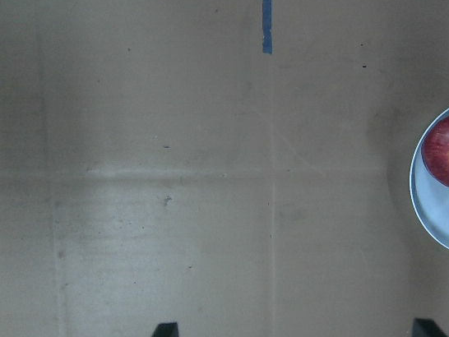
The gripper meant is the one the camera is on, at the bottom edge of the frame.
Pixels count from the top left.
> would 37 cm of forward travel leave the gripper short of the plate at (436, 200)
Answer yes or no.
no
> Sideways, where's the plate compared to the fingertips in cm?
18.0 cm right
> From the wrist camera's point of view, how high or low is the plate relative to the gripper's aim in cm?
2.1 cm up
